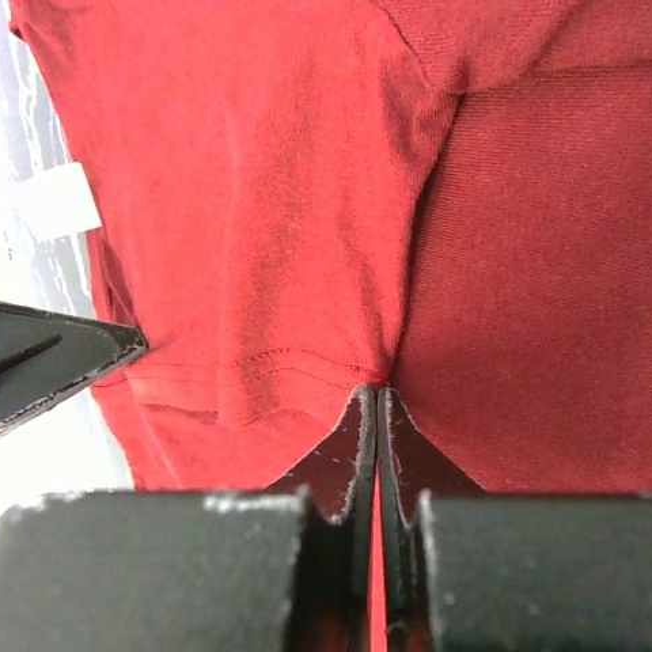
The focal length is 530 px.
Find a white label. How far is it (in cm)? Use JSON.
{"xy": [53, 203], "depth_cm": 24.8}
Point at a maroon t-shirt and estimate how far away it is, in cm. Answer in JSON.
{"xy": [527, 213], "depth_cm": 10.9}
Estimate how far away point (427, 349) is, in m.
0.137
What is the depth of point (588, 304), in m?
0.104
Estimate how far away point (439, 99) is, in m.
0.114
